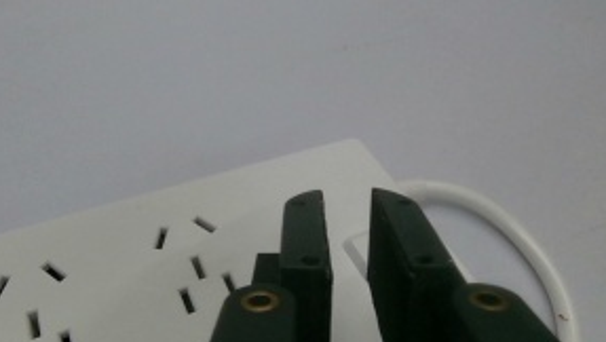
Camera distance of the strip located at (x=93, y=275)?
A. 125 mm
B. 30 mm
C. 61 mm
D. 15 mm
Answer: A
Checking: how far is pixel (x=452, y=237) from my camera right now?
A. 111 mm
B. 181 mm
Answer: B
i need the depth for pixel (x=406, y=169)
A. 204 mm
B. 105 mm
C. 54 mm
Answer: A
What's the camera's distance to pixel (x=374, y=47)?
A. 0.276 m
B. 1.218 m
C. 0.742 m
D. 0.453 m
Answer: A
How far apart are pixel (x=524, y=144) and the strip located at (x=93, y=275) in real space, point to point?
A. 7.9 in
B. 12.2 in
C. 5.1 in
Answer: A
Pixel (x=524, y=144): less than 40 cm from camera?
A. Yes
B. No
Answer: A
